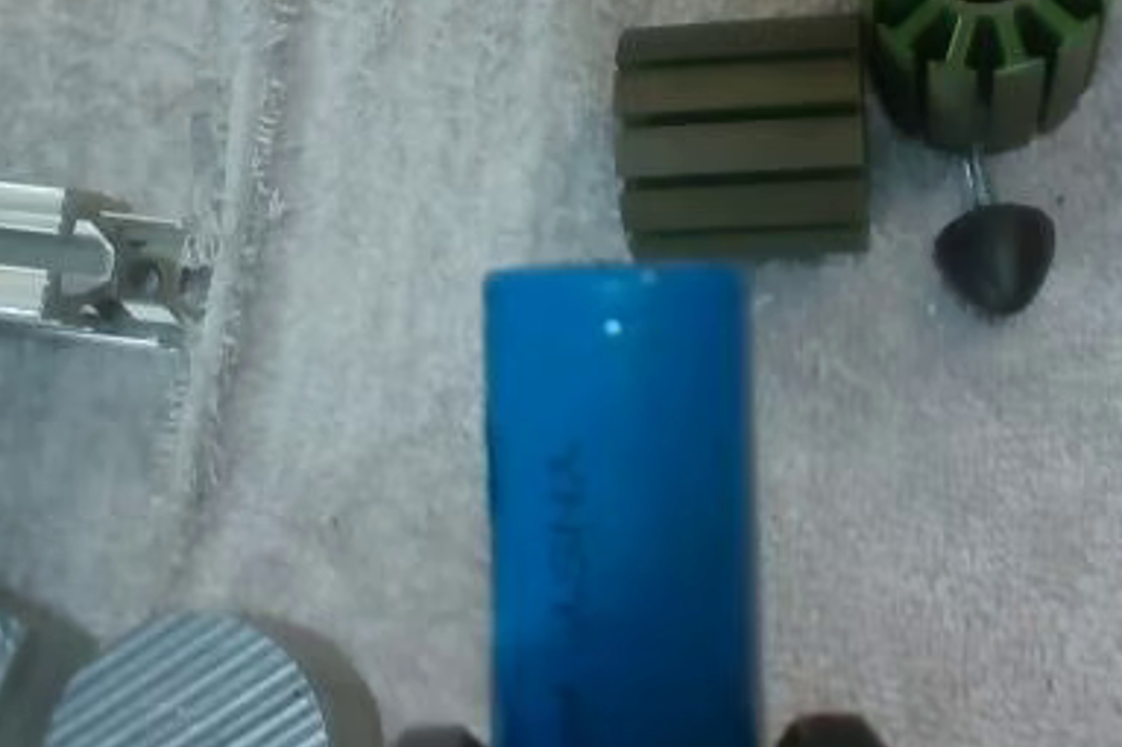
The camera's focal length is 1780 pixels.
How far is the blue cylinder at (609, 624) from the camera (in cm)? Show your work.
True size ≈ 1.4 cm
Edge pixels: (497, 628), (758, 621)
Size in the image = √((758 - 497)² + (628 - 621)²) = 261 px
Depth = focal length × true size / size in the image = 1780 × 1.4 / 261 = 9.5 cm
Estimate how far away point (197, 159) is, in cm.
34.2
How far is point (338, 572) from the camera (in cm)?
32.0
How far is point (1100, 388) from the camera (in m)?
0.300
